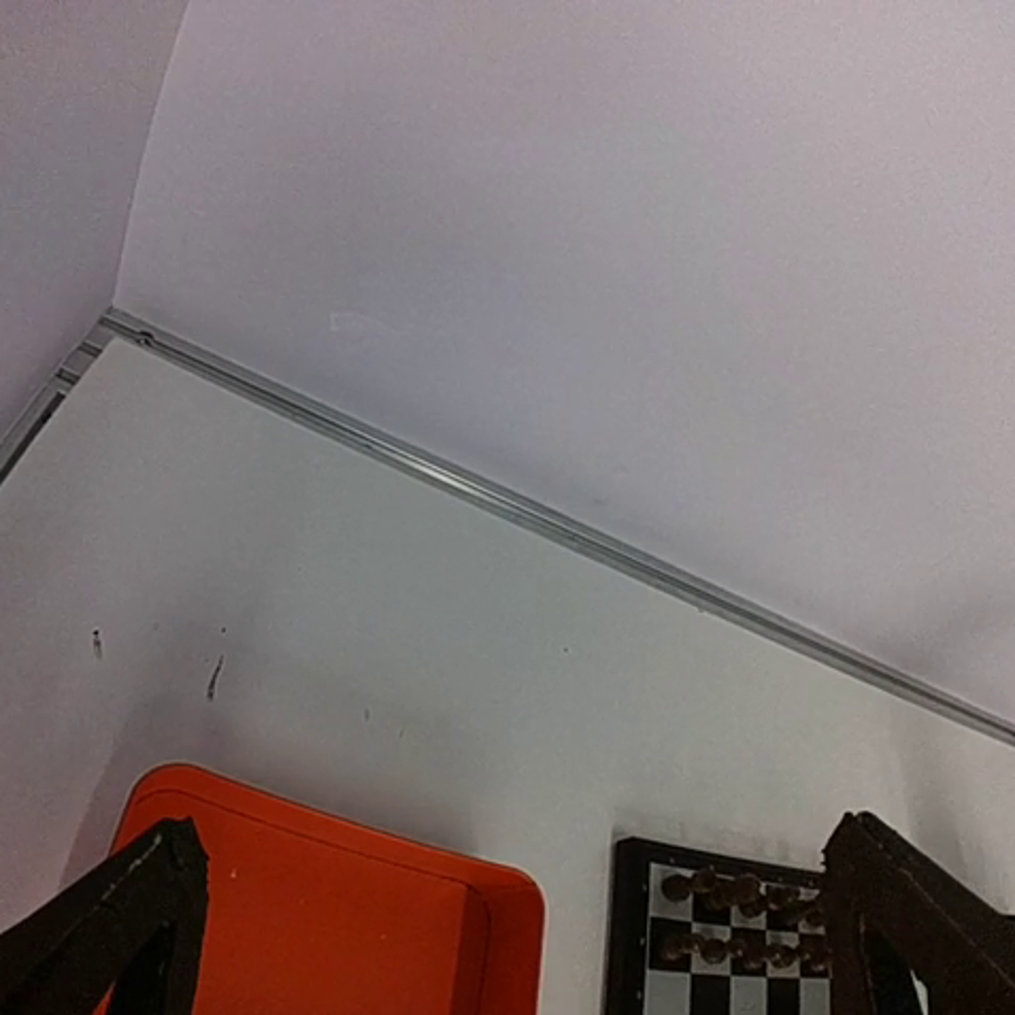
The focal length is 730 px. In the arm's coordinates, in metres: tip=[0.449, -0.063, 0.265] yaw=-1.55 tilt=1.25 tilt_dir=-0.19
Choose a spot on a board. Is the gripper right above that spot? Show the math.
Board: pixel (707, 956)
Going straight down, the gripper lands at: (216, 959)
Gap right in the image ≈ 0.263 m
Gap up in the image ≈ 0.020 m
Image right, in the arm's axes = (cos(yaw), sin(yaw)) = (cos(-1.55), sin(-1.55)) = (0.021, -1.000)
Image up, in the arm's axes = (-sin(yaw), cos(yaw)) = (1.000, 0.021)
Move = gap right × image right + gap up × image up = 0.263 × (0.021, -1.000) + 0.020 × (1.000, 0.021) = (0.026, -0.263) m
Target = tip + move = (0.449, -0.063) + (0.026, -0.263) = (0.475, -0.326) m
Distance to move = √(0.026² + (-0.263)²) = 0.264 m
Lined up (within 0.02 m)? 0.264 ≥ 0.02, so no
